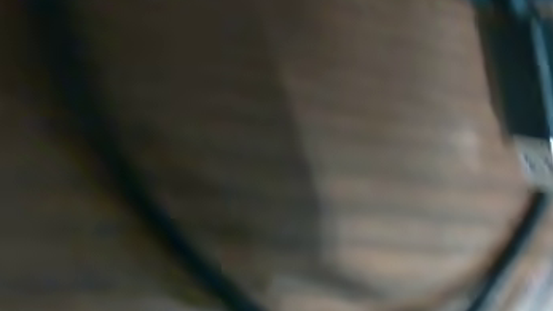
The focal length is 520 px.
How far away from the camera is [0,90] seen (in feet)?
0.276

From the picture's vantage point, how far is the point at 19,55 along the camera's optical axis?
8.4cm

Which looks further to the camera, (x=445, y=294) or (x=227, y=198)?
(x=445, y=294)

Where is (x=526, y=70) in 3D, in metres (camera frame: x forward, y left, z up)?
(0.121, -0.060, 0.020)

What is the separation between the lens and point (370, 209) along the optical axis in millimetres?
119

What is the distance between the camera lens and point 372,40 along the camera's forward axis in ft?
0.355

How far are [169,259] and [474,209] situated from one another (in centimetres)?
8.0

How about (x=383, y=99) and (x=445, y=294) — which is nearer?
(x=383, y=99)

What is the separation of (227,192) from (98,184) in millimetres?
24

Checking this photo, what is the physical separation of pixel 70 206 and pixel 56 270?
1.2cm

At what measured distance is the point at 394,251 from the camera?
0.411 feet

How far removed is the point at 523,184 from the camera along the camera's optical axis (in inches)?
5.47

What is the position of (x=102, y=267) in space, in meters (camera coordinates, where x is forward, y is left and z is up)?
(0.097, 0.032, -0.021)

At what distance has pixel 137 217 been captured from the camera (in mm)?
97

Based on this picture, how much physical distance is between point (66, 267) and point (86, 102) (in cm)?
2.9

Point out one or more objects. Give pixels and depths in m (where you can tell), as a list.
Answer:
- plug (539, 152): 0.131 m
- black cable (168, 236)

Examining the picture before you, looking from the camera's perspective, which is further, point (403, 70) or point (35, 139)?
point (403, 70)

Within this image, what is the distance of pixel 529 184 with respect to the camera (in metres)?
0.140
